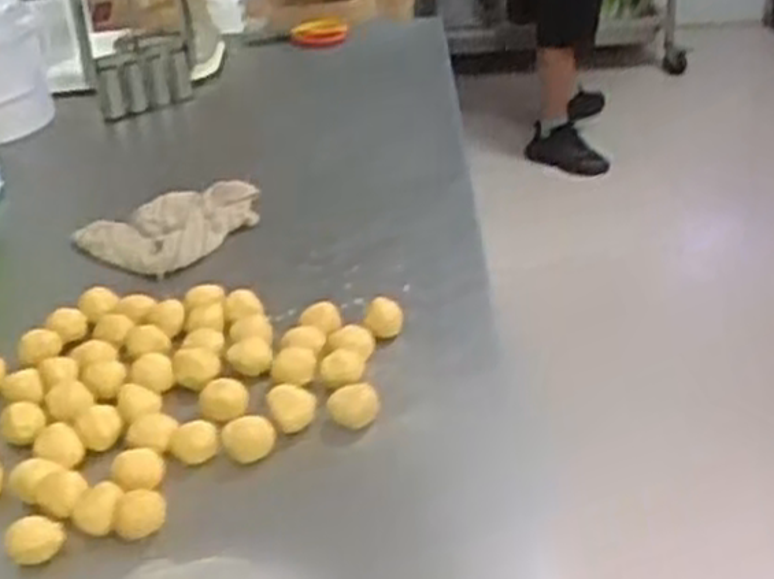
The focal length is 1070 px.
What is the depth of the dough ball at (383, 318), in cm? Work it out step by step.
Edge pixels: (383, 296), (383, 339)
Actual span ≈ 4.5 cm
Span in pixels = 339 − 296 = 43 px
Depth = focal length × actual span ÷ span in pixels = 1070 × 4.5 ÷ 43 = 112.0 cm
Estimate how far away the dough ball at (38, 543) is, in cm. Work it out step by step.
Edge pixels: (3, 539), (65, 539)
Actual span ≈ 5.1 cm
Span in pixels = 65 − 3 = 62 px
Depth = focal length × actual span ÷ span in pixels = 1070 × 5.1 ÷ 62 = 88.0 cm
